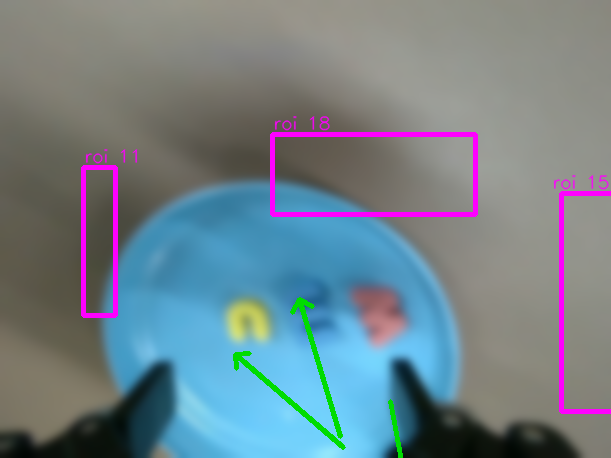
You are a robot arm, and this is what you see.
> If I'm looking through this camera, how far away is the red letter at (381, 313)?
19.5 cm
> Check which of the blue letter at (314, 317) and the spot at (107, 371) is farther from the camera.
the spot at (107, 371)
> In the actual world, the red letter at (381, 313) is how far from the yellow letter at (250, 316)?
7.3 cm
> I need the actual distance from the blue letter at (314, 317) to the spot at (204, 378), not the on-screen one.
8.4 cm
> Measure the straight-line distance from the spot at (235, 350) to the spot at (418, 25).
19.8 cm
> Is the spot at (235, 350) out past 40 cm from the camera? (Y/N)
N
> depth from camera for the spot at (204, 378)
22.8 cm
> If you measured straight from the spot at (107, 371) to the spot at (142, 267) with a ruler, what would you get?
9.7 cm
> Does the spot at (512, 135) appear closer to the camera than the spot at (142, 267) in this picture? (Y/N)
Y
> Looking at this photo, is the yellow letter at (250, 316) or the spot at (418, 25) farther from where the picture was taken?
the yellow letter at (250, 316)
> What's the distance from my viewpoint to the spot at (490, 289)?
19.5 cm
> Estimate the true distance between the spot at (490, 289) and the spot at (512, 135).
7.9 cm
